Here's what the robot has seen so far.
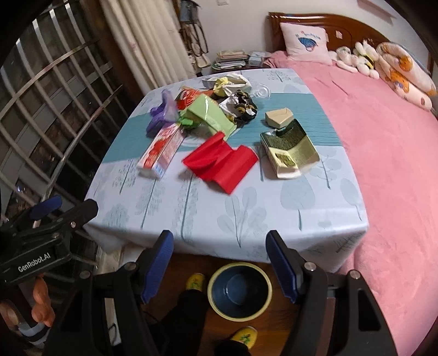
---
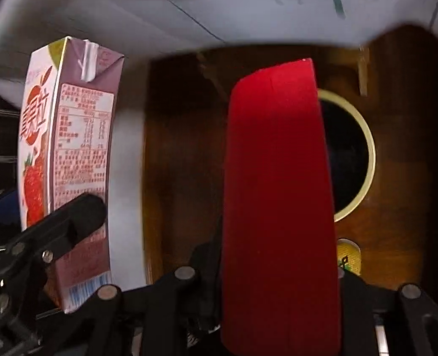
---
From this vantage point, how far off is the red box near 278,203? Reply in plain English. The depth at the red box near 278,203 is 7.8 cm.
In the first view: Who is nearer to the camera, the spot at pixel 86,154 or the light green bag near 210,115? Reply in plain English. The nearer to the camera, of the spot at pixel 86,154 and the light green bag near 210,115, is the light green bag near 210,115.
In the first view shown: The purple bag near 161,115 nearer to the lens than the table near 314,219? Nope.
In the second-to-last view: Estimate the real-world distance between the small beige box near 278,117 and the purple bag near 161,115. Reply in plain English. The 3D distance between the small beige box near 278,117 and the purple bag near 161,115 comes to 25.0 cm.
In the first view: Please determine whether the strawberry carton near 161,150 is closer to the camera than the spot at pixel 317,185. Nope.
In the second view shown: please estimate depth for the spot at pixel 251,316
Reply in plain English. The spot at pixel 251,316 lies at roughly 6.9 cm from the camera.
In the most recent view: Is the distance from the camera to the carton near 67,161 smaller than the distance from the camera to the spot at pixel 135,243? Yep.
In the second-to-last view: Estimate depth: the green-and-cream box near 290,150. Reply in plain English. The green-and-cream box near 290,150 lies at roughly 26.7 cm from the camera.
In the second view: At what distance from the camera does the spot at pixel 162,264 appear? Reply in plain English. The range from the camera to the spot at pixel 162,264 is 89.0 cm.
